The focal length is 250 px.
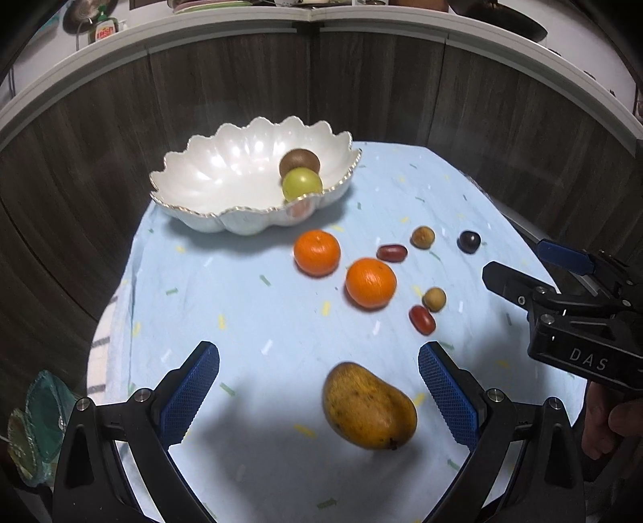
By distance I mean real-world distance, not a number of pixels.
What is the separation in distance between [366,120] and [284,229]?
1.545 feet

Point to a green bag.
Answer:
(37, 423)

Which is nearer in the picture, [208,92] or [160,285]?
[160,285]

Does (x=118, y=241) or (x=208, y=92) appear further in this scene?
(x=118, y=241)

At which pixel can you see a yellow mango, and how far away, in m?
(369, 406), 0.141 m

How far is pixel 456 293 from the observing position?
0.232m

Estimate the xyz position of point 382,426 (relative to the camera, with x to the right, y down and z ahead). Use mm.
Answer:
(41, 96, 131)

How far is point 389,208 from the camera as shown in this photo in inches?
12.58

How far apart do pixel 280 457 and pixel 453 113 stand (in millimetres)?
626

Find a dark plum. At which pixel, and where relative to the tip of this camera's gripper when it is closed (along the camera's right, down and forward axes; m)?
(468, 242), offset (0.184, -0.073, 0.130)

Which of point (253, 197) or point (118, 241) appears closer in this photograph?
point (253, 197)

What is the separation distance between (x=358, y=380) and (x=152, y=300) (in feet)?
0.712

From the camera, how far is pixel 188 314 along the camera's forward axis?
213mm

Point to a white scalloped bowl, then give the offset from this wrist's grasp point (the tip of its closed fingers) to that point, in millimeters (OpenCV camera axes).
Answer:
[208, 178], offset (-175, -187, 214)

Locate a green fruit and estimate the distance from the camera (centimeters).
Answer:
[301, 183], 27.1 centimeters

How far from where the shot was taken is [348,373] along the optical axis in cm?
16.0

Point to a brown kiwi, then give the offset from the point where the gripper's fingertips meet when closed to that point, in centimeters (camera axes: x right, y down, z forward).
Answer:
[299, 160], offset (-2.4, -18.2, 16.8)

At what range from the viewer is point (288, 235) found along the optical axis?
283 millimetres

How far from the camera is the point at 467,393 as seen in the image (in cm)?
6.5

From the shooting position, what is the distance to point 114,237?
0.417m

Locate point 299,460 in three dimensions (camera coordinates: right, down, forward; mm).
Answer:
(-13, 134, 140)

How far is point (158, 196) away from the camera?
0.236 meters

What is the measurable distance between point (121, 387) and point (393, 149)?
0.572 meters
